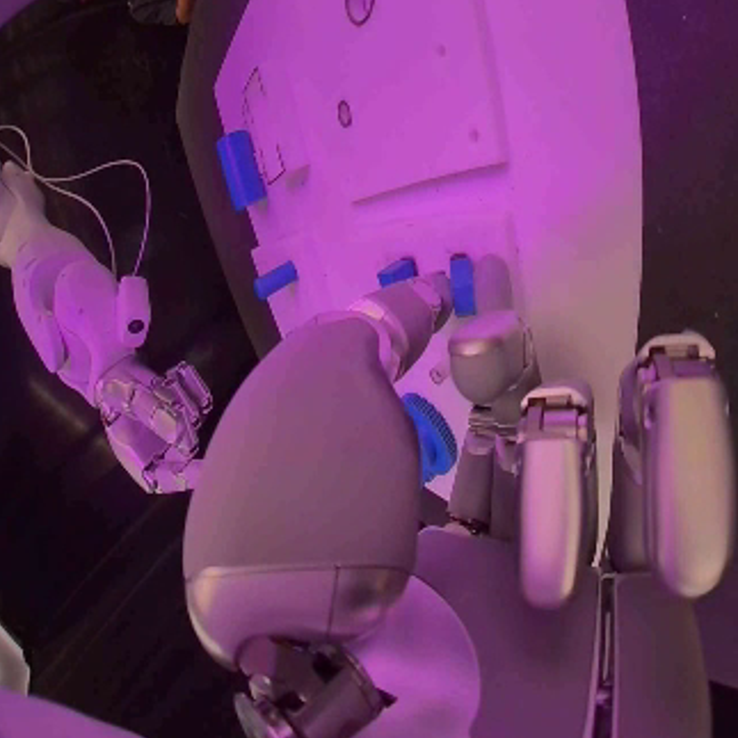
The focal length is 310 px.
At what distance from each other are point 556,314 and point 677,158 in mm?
73

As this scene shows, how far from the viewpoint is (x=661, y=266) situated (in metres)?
0.076

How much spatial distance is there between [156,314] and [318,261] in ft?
2.736

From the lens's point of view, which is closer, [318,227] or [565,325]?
[565,325]

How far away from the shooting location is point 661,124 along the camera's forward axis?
56mm

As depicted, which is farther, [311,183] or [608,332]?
[311,183]

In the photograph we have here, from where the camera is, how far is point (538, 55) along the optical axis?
76 millimetres

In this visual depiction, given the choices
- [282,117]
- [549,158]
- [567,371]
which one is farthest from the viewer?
[282,117]

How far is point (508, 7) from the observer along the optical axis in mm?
74

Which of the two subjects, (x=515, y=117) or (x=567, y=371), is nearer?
(x=515, y=117)

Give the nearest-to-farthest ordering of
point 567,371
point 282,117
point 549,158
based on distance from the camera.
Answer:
point 549,158 < point 567,371 < point 282,117

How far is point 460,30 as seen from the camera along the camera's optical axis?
0.293ft

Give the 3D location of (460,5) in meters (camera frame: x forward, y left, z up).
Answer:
(0.084, -0.028, 0.112)

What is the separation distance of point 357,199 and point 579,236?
126mm

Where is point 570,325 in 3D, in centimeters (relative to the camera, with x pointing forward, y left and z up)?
(11.6, -8.7, 1.5)

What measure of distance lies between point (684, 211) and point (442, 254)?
10.6 centimetres

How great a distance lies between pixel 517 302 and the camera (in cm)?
13.0

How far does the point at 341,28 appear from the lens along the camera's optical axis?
129 millimetres

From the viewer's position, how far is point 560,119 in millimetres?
82

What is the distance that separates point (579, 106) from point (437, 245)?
82 millimetres

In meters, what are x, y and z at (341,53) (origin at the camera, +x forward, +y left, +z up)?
(0.136, 0.022, 0.135)

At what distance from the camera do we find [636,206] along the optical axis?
7.5 centimetres

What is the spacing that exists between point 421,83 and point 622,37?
0.272ft
